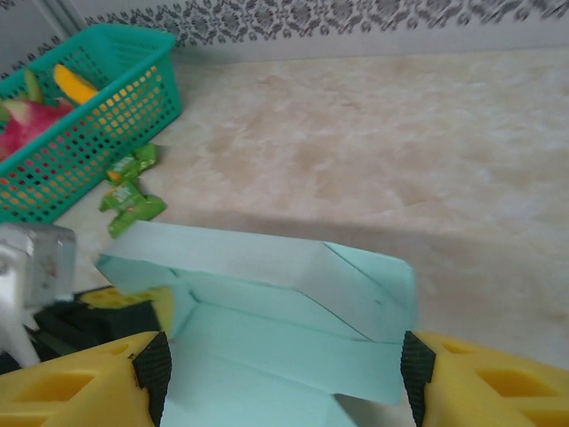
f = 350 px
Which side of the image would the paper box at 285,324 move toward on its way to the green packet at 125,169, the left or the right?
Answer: left
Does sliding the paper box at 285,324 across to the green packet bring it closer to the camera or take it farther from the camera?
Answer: farther
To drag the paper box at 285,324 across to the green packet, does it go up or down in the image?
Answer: up
